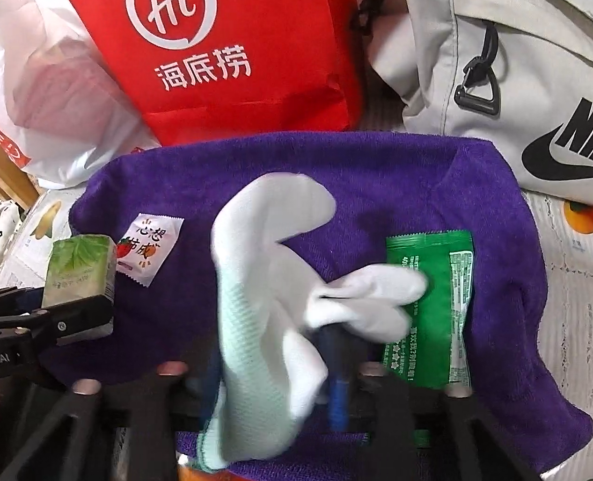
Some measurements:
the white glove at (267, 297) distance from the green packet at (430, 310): 9 cm
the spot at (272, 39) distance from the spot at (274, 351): 19 cm
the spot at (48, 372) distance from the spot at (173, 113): 25 cm
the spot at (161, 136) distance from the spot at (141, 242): 14 cm
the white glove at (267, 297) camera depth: 10 cm
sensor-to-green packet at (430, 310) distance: 14 cm
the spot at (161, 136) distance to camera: 29 cm
